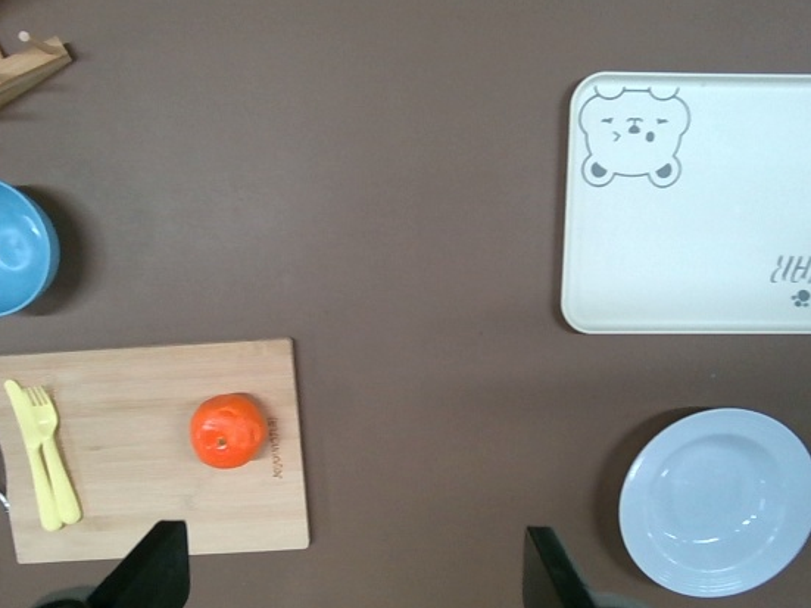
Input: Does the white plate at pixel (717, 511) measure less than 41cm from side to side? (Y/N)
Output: Y
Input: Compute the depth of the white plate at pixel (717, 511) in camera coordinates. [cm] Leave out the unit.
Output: 65.0
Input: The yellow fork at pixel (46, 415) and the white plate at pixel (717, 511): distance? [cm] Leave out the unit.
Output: 75.6
